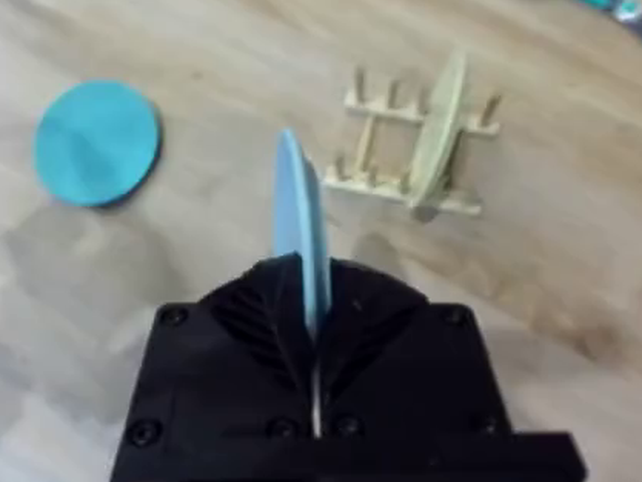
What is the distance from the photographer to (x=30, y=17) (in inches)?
20.75

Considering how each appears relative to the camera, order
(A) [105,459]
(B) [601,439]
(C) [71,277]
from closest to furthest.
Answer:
1. (B) [601,439]
2. (A) [105,459]
3. (C) [71,277]

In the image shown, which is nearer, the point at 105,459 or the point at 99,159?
the point at 105,459

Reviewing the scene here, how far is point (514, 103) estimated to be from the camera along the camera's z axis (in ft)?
1.540

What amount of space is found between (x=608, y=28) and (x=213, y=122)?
344 millimetres

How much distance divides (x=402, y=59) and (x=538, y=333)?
0.252 metres

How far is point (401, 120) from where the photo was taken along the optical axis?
0.471m

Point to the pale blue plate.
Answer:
(300, 214)

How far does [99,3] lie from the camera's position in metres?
0.523

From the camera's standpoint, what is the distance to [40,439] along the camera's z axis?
0.455m

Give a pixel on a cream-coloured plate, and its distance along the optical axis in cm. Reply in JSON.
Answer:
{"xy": [445, 122], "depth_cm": 35.3}

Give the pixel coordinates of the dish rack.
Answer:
(419, 153)

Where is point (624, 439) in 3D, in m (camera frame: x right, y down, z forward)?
(0.221, 0.145, 0.418)

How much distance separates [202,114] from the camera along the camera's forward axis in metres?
0.493

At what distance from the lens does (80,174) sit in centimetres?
48.7

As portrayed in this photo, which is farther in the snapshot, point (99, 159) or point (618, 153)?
point (99, 159)

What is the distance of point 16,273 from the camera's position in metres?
0.483

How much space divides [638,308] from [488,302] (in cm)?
11.0

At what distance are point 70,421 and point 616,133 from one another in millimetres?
500

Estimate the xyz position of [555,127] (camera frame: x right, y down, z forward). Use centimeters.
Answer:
(19.1, -9.4, 46.3)
